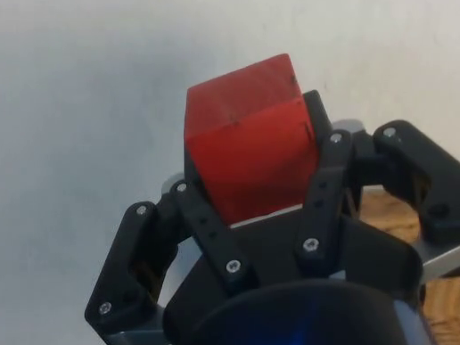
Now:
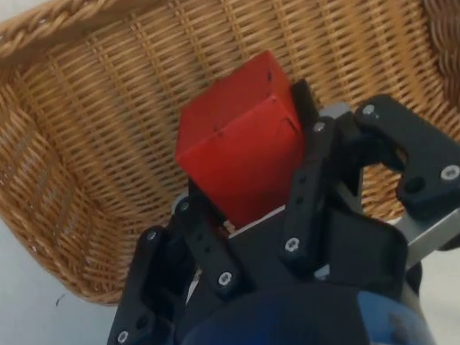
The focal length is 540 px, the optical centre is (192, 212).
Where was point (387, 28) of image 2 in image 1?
out of view
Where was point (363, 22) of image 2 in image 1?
out of view
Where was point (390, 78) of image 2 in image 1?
out of view
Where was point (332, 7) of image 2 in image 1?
out of view
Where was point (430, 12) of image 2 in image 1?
out of view
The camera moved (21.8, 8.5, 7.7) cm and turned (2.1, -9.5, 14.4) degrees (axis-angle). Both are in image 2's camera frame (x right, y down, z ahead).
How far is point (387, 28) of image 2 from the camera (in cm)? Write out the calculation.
Match in image 1: out of view, so can't triangulate
Estimated depth ≈ 31.4 cm
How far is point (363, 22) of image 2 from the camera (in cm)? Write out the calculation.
Match in image 1: out of view, so can't triangulate
Estimated depth ≈ 31.1 cm
